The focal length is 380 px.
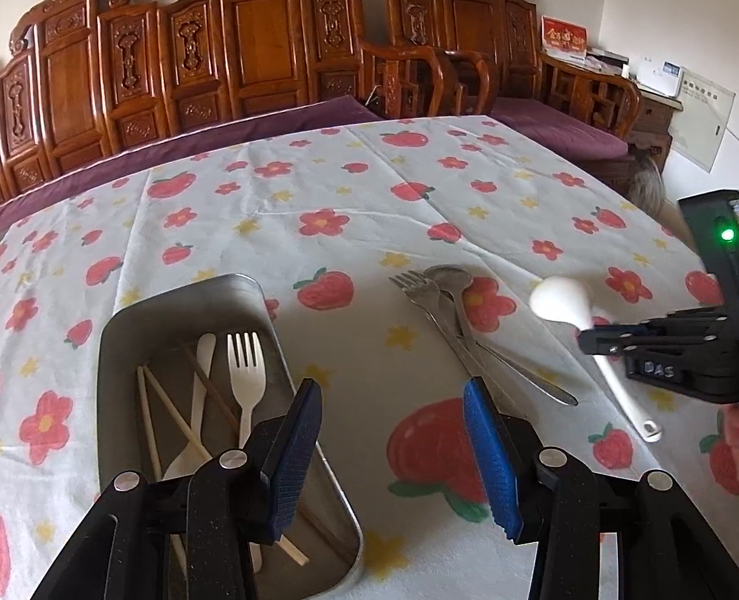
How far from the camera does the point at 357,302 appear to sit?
12.09 inches

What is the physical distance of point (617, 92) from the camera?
3.269 feet

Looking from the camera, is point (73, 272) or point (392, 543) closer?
point (392, 543)

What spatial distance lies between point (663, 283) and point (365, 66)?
1.138 metres

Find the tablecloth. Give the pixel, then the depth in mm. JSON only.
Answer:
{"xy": [333, 184], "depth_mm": 460}

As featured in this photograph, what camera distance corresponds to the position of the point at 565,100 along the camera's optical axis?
1.226 meters

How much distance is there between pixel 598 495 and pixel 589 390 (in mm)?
211

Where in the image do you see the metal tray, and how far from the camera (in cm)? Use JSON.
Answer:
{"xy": [120, 330], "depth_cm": 22.3}

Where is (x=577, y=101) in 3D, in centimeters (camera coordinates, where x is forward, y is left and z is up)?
(115.5, -80.6, 78.2)

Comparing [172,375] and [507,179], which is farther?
[507,179]

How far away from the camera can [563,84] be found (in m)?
1.198

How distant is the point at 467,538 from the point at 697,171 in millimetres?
1890

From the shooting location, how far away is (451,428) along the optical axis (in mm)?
224

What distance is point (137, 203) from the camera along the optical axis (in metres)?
0.450

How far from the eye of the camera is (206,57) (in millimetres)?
941

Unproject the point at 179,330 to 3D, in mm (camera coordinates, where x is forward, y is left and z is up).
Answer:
(257, 144, -24)

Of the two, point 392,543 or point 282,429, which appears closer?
point 282,429

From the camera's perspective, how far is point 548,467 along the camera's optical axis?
73 millimetres

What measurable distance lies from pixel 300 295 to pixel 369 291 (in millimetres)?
58
